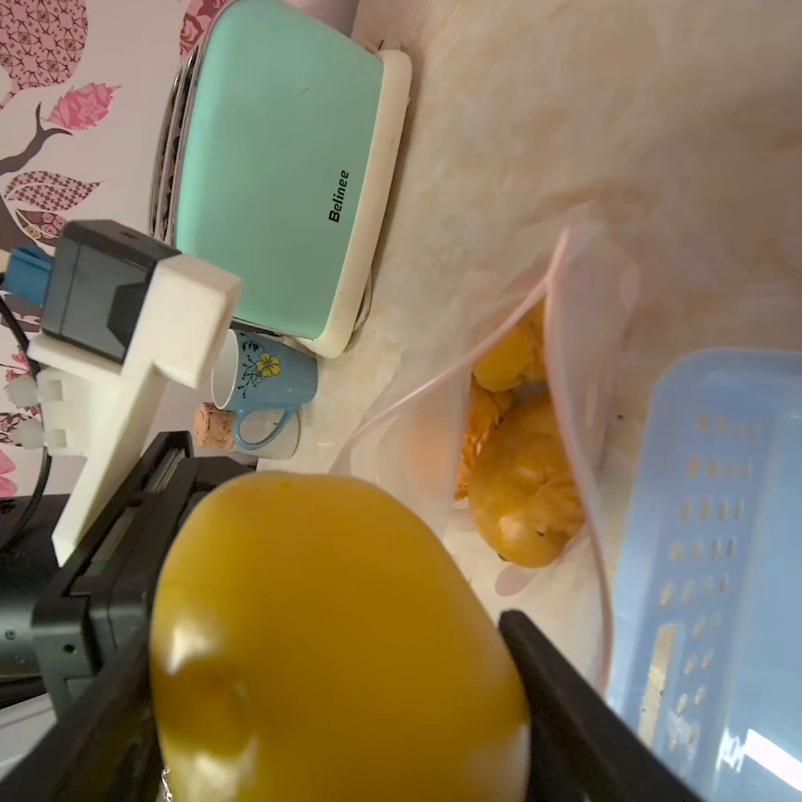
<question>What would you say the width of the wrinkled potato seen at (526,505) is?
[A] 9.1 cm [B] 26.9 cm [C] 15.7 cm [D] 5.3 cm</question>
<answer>[D] 5.3 cm</answer>
